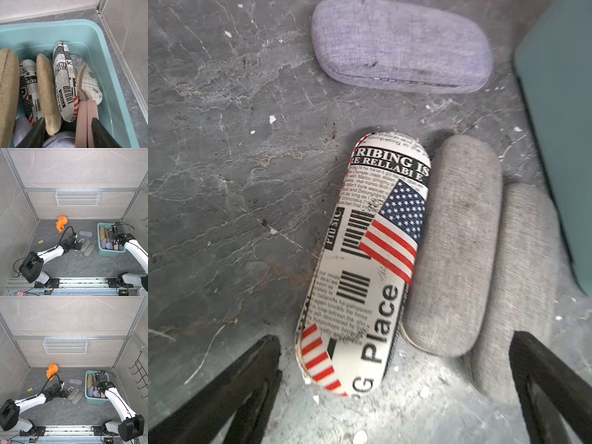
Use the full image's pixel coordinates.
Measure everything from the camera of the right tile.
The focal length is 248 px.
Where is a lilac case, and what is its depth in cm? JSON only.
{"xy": [400, 45], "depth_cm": 19.1}
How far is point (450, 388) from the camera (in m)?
0.188
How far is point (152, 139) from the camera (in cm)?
15.9
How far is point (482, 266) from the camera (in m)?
0.178
